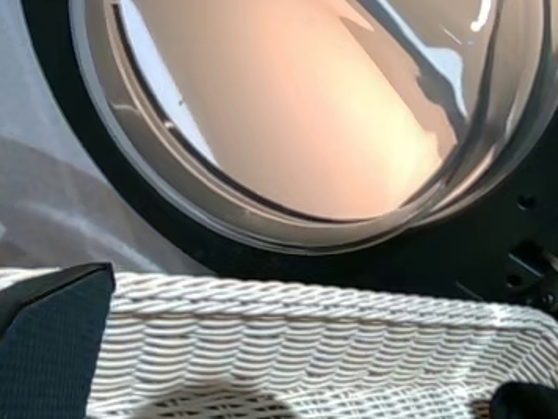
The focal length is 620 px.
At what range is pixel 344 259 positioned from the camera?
17.75 inches

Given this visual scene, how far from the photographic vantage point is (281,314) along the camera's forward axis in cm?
29.1

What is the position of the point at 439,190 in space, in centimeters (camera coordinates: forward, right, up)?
(38.4, 10.1, 1.2)

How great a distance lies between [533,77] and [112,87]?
24.5cm

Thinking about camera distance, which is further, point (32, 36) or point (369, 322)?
point (32, 36)

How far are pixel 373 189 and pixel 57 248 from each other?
0.449 m

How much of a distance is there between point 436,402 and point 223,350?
0.179 meters

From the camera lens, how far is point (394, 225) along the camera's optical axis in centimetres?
40.2

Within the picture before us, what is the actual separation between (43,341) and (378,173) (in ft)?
1.087

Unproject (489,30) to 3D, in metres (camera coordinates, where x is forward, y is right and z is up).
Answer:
(0.319, 0.110, 0.093)

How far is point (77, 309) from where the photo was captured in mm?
93

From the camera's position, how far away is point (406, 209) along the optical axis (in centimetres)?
39.8

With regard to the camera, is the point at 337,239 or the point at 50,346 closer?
the point at 50,346

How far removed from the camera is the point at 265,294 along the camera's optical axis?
28.6cm

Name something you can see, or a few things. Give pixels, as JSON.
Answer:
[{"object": "porthole door", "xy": [323, 32]}]

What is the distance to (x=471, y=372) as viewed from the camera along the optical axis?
0.424 m

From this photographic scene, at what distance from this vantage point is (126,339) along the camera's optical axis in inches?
10.08

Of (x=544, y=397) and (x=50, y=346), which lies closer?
(x=50, y=346)
